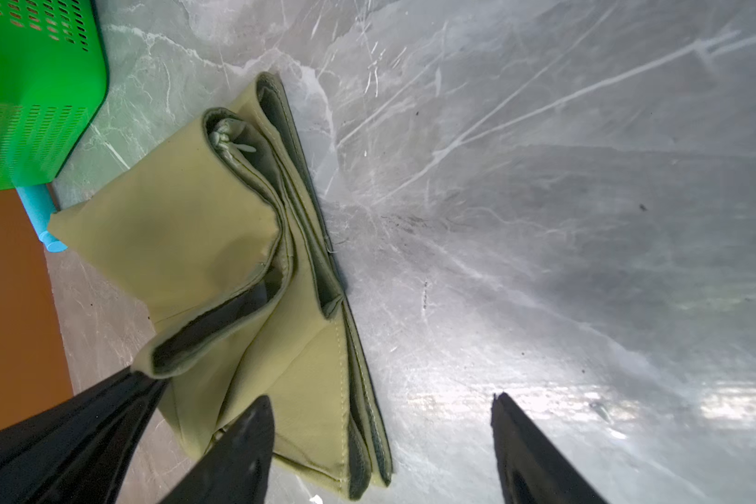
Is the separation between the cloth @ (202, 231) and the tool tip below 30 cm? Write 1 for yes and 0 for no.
1

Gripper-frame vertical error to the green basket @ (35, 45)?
up: 10.2 cm

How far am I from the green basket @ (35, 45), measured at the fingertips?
42.5 cm

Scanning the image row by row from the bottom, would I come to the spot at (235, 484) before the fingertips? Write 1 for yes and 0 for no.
1

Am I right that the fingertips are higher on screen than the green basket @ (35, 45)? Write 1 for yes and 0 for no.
0

